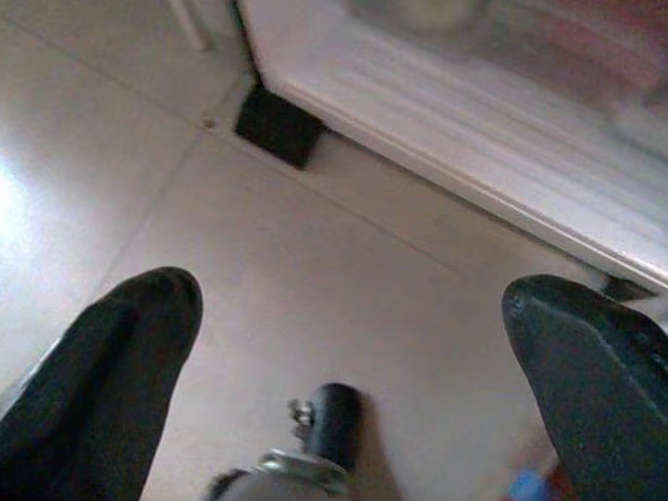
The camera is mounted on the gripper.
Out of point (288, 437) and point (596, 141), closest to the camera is point (596, 141).
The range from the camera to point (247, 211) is 68.2cm.
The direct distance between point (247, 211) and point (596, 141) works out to 44.0cm.
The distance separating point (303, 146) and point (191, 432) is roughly 41.6cm.
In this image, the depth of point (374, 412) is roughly 64.4cm.
